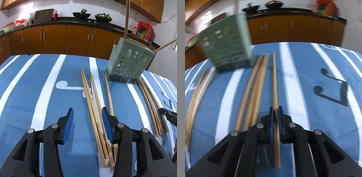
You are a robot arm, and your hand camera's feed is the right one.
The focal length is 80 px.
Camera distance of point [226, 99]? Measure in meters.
Maybe 0.155 m.

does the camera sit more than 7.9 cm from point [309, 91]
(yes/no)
yes

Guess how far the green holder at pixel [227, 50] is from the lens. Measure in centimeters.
The depth is 16.7 cm.

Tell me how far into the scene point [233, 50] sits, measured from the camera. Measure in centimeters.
17.1 cm from the camera.

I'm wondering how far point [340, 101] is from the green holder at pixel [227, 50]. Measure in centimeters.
Around 27.3 cm, point to point.

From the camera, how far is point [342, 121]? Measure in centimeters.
Point [342, 121] sits about 10.0 cm away.

